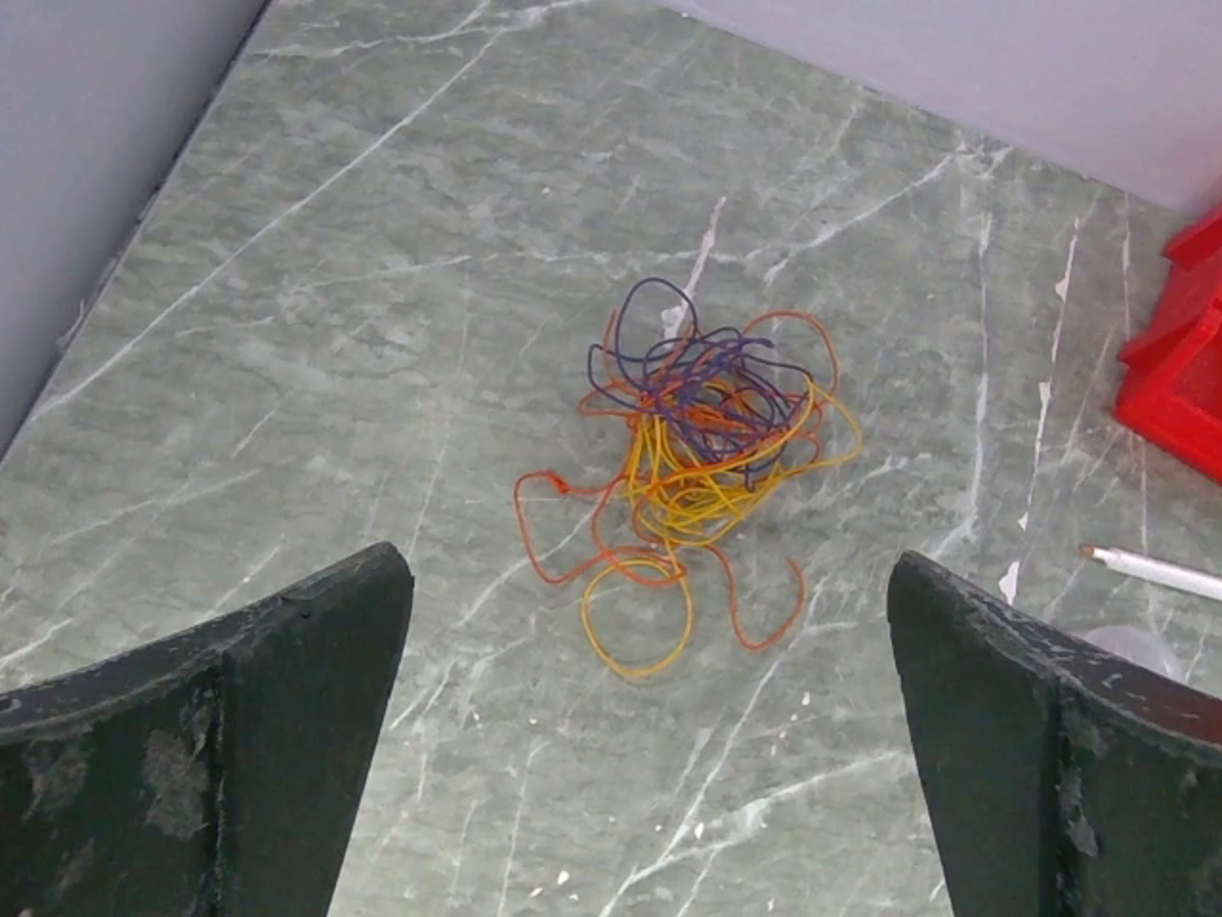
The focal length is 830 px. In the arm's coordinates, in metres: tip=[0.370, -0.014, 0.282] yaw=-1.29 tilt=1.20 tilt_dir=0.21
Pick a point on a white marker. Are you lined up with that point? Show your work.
White marker: at (1123, 562)
Where the gripper would land if lowered straight down: (563, 663)
Offset right in the image ≈ 0.310 m
Offset up in the image ≈ 0.062 m
Image right, in the arm's axes = (cos(yaw), sin(yaw)) = (cos(-1.29), sin(-1.29)) = (0.277, -0.961)
Image up, in the arm's axes = (-sin(yaw), cos(yaw)) = (0.961, 0.277)
Move = offset right · image right + offset up · image up = 0.310 · (0.277, -0.961) + 0.062 · (0.961, 0.277) = (0.145, -0.281) m
Target = tip + move = (0.370, -0.014) + (0.145, -0.281) = (0.515, -0.295) m
Length of the move = √(0.145² + (-0.281)²) = 0.316 m
Lined up (within 0.02 m)? 0.316 ≥ 0.02, so no
